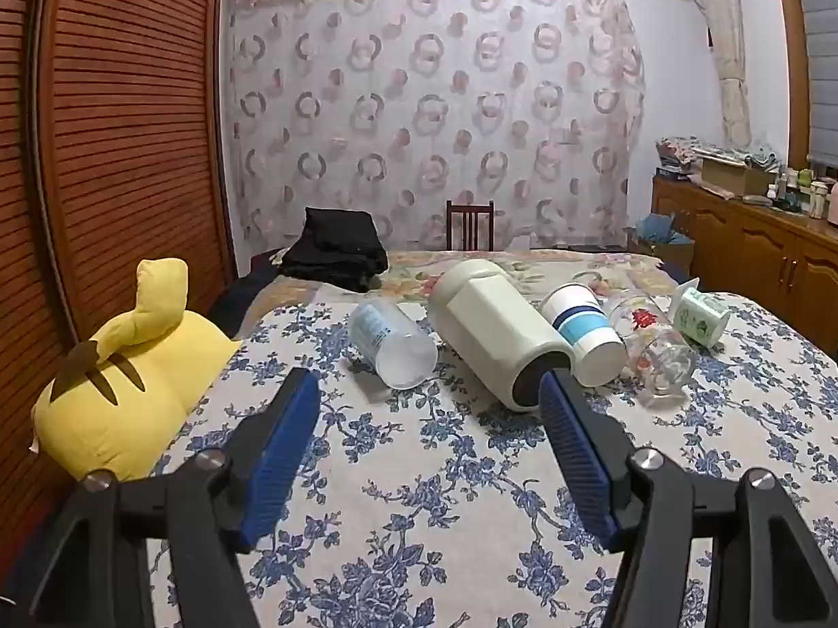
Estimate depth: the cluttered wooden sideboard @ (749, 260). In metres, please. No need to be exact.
1.35 m
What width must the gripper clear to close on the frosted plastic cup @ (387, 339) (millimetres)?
52 mm
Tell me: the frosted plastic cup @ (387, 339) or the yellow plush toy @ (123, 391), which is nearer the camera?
the frosted plastic cup
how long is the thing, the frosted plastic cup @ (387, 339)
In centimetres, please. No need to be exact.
9 cm
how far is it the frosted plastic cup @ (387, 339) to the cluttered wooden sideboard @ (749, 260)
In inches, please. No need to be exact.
66 in
